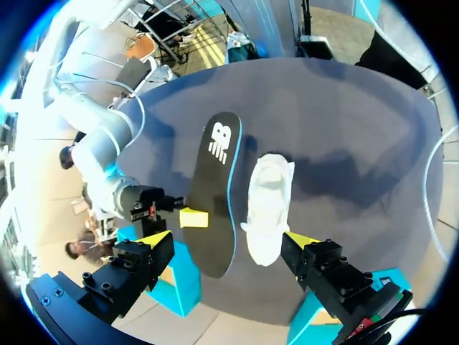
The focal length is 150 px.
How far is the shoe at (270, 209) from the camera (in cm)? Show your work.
Physical size ~ 8.1 cm
Opposite edges: (248, 205), (288, 213)
Apparent size = sqrt((288 - 248)**2 + (213 - 205)**2) = 41 px
Depth = focal length * physical size / apparent size = 150 * 8.1 / 41 = 29.6 cm
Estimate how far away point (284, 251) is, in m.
0.097
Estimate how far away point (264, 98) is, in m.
0.375
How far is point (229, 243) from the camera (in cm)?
19.7
